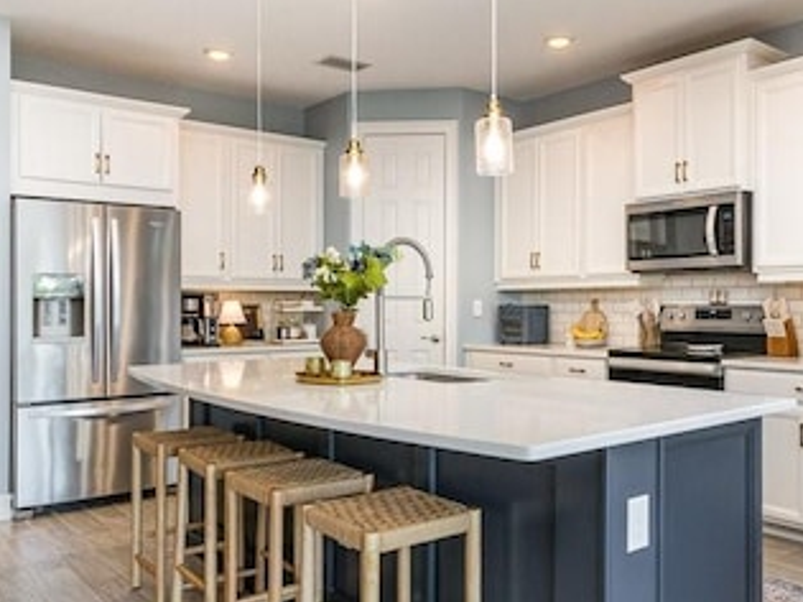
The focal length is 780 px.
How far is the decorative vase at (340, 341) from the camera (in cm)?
289.7
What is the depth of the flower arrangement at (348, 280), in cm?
284.8
